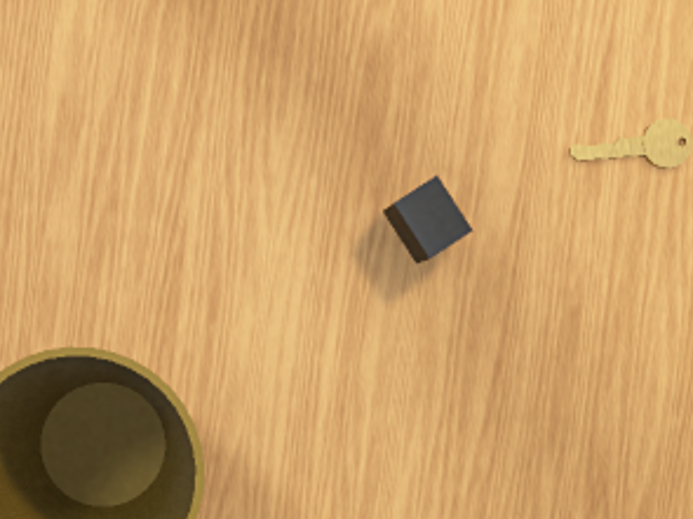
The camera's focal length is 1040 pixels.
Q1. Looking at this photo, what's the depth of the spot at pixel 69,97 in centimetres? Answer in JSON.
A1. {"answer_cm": 45.9}

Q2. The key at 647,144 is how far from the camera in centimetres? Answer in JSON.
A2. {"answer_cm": 49.3}

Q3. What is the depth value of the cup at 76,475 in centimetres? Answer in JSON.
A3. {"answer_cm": 44.2}

